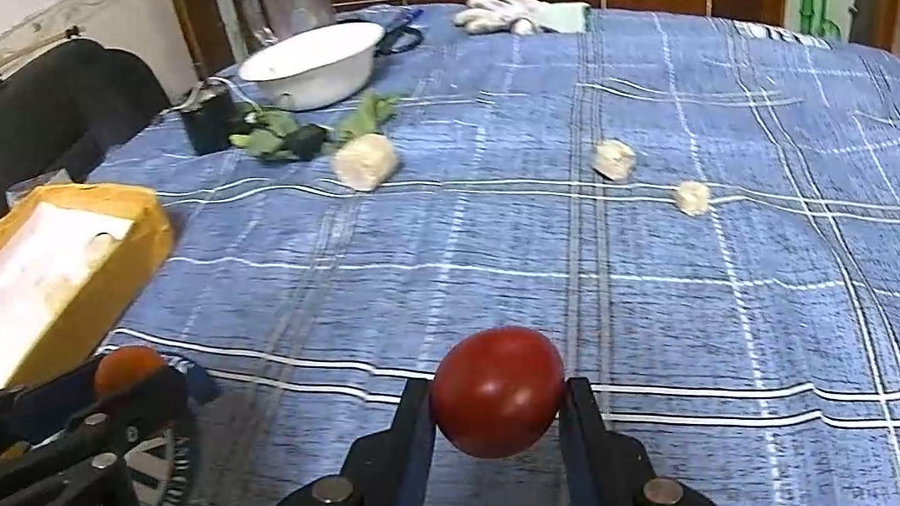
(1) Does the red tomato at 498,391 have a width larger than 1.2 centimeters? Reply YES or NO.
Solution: YES
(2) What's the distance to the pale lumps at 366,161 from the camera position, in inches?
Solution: 13 inches
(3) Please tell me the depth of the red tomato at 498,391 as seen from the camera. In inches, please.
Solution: 4 inches
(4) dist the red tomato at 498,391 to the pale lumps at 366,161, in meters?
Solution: 0.26 meters
